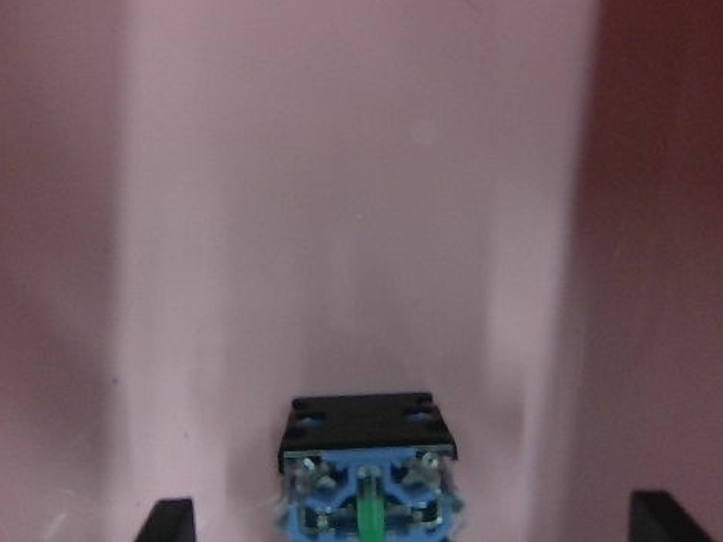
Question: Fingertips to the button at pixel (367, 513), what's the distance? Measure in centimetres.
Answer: ~2.7 centimetres

